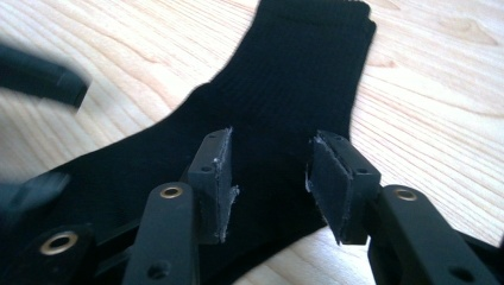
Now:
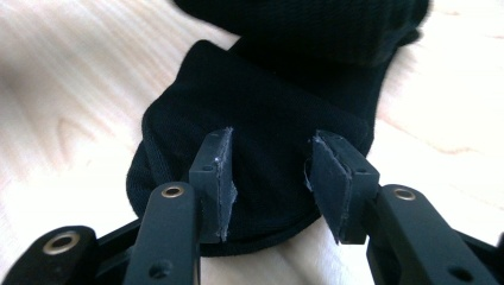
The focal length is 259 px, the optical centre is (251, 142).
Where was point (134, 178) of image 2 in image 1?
moved
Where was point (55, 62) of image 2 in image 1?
out of view
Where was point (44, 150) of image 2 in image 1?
out of view
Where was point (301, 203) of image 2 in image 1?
on the gripper
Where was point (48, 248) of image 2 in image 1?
on the gripper
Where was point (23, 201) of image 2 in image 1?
out of view
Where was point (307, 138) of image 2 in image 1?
on the gripper
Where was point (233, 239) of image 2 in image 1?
on the gripper
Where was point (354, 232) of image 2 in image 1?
on the gripper
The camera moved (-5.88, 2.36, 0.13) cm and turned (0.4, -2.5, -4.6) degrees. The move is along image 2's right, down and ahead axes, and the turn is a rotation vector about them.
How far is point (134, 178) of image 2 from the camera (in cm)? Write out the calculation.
In image 1: it moved, so can't triangulate
Depth ≈ 10.0 cm
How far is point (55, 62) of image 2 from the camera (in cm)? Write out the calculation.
In image 1: out of view, so can't triangulate
Depth ≈ 14.9 cm
